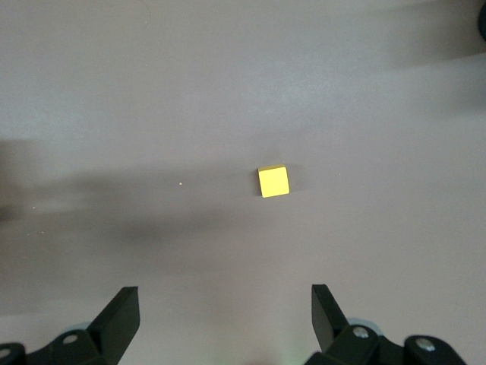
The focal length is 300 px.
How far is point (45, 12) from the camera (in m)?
0.53
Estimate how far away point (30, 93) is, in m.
0.56
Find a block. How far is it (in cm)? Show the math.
Pixel: (273, 182)
Edges: (271, 166), (276, 195)
Size in the image = √((276 − 271)² + (195 − 166)²) = 29 px
Real size ≈ 5.4 cm
Distance = focal length × real size ÷ size in the image = 300 × 5.4 ÷ 29 = 55.9 cm
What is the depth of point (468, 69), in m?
0.53
